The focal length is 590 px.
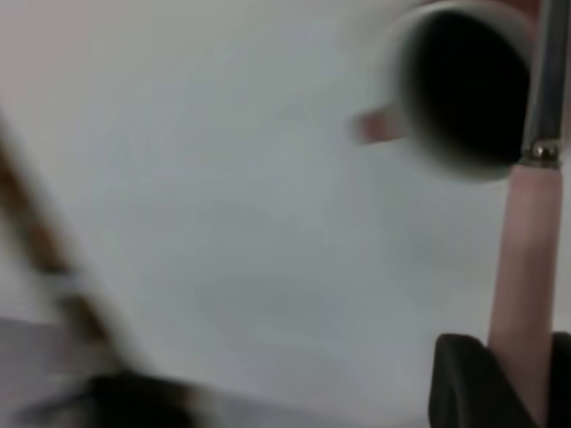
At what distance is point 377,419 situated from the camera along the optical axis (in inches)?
19.70

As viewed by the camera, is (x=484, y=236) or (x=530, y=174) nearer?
(x=530, y=174)

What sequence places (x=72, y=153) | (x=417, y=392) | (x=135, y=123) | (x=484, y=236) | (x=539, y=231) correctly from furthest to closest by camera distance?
1. (x=72, y=153)
2. (x=135, y=123)
3. (x=417, y=392)
4. (x=484, y=236)
5. (x=539, y=231)

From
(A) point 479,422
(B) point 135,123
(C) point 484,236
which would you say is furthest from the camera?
(B) point 135,123

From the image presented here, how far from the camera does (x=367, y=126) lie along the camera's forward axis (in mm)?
390

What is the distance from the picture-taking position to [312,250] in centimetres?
46.9

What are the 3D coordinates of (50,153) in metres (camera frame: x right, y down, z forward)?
(-0.267, -0.068, 0.668)

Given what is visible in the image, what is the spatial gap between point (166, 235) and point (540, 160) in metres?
0.50

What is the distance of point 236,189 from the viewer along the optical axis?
19.52 inches

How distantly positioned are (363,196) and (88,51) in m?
0.30

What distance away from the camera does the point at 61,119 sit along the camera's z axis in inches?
24.43

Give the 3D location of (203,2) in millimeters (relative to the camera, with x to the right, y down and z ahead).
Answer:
(-59, -154, 430)

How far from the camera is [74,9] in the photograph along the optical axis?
1.728 ft

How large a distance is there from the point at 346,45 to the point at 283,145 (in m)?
0.09

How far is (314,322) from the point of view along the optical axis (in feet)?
1.65

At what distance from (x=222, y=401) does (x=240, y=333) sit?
0.12m

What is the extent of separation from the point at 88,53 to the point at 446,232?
36.1 cm

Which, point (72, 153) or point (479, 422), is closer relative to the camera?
point (479, 422)

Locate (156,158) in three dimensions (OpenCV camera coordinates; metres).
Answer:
(-0.120, -0.052, 0.547)

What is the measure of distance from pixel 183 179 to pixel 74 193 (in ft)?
0.65

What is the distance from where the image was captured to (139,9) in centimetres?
47.2

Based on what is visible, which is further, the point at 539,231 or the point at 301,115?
the point at 301,115

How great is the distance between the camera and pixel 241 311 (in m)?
0.56
